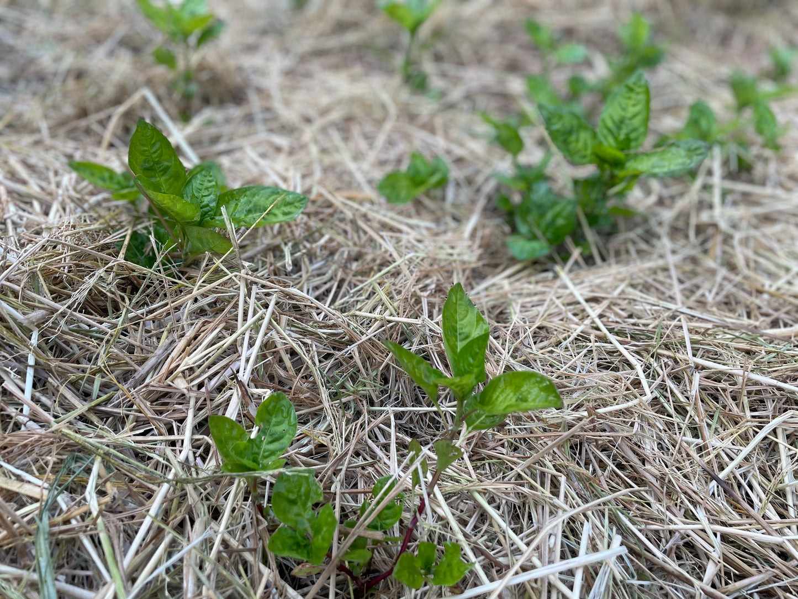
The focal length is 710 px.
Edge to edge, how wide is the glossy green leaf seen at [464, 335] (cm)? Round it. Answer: Around 3 cm
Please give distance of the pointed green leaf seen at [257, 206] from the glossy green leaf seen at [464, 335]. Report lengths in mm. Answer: Around 169 mm
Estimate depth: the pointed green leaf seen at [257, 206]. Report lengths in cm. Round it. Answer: Around 48 cm
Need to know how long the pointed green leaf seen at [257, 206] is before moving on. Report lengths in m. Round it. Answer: Around 0.07 m
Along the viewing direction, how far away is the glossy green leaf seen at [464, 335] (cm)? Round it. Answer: Around 42 cm
